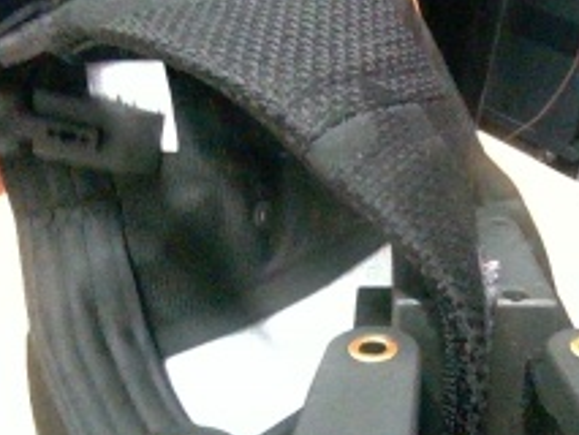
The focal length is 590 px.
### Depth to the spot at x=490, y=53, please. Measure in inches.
60.3 inches.

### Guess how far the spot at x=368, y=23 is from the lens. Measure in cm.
9.6 centimetres.

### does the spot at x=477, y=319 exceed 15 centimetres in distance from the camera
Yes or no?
No.

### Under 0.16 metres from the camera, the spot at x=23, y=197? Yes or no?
No.

